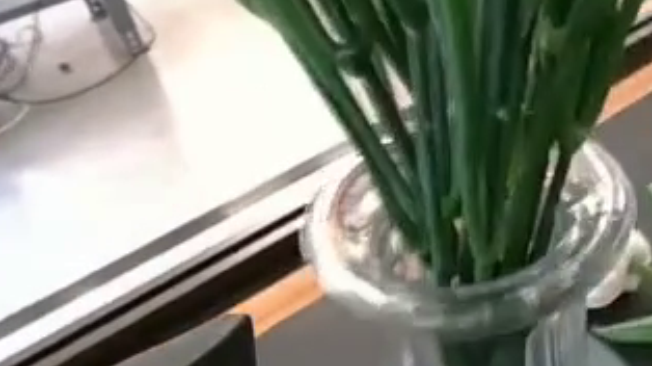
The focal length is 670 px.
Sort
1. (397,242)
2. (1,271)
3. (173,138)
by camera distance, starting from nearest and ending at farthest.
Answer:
(397,242) → (1,271) → (173,138)

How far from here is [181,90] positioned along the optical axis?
273.0 cm

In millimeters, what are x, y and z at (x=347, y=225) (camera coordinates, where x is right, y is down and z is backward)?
(4, 7, -111)

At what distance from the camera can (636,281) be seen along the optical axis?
0.236 metres

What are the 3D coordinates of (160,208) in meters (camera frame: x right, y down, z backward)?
(-0.476, 0.082, -2.101)

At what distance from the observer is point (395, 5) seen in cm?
8.0

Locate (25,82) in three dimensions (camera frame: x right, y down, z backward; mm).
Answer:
(-1235, -413, -3112)

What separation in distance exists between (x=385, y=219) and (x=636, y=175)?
0.746ft

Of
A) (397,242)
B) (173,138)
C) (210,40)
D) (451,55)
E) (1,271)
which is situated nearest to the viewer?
(451,55)

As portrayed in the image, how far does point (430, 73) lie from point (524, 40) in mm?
12

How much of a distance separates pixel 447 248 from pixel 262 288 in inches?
8.40

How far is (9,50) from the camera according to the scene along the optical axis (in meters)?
3.321

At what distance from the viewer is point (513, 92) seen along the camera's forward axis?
0.271 feet

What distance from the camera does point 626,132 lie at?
32.3cm

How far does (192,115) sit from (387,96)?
2513mm

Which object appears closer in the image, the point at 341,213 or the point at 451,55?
the point at 451,55

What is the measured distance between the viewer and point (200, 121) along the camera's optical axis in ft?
8.207

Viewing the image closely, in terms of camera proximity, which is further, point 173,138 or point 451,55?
point 173,138

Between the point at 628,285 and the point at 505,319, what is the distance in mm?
167

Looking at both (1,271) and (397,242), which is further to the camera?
(1,271)

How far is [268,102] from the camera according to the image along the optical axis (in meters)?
2.479

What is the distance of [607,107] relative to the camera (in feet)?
1.125

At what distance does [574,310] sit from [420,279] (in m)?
0.027
